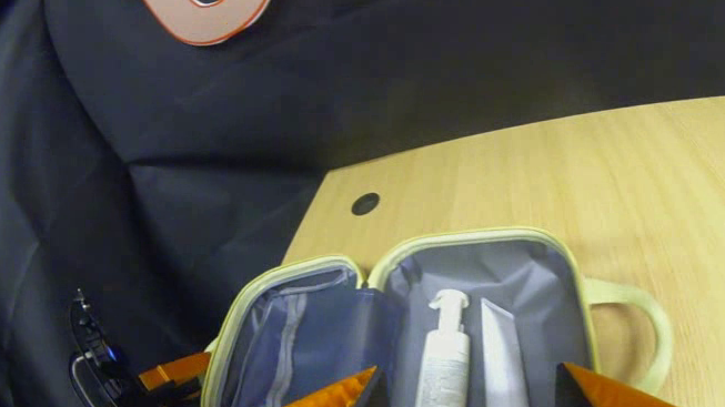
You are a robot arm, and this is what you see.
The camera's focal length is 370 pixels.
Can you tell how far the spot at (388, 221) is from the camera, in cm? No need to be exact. 55 cm.
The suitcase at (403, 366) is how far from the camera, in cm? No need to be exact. 33 cm.
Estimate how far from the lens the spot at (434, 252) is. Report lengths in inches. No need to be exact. 15 in.
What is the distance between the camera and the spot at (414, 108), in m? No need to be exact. 0.55 m.
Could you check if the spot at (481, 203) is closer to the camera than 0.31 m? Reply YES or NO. NO.
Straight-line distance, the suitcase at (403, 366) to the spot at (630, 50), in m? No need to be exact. 0.55 m.
